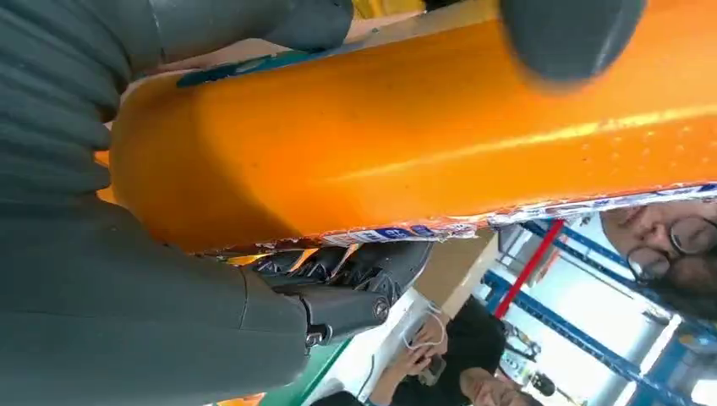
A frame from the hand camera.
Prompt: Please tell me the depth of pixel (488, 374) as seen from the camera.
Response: roughly 1378 millimeters

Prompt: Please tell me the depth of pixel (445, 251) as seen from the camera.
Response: roughly 865 millimeters

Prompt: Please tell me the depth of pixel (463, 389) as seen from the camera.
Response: roughly 1363 millimeters

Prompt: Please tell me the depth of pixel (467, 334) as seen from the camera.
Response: roughly 1501 millimeters

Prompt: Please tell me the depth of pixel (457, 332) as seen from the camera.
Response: roughly 1510 millimeters

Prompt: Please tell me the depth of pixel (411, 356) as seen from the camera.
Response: roughly 1207 millimeters

